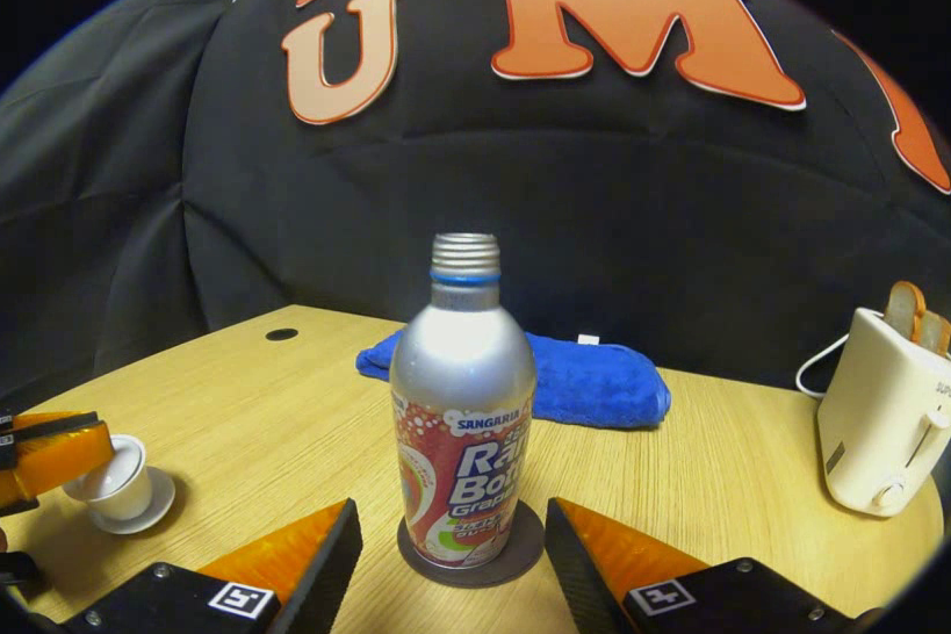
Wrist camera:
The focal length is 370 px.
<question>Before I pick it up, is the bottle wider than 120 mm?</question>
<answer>No.</answer>
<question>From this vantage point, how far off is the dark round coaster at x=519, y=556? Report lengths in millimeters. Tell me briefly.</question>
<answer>Roughly 179 mm from the viewpoint.</answer>
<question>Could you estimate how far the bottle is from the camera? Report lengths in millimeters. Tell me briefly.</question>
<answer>About 119 mm from the camera.</answer>
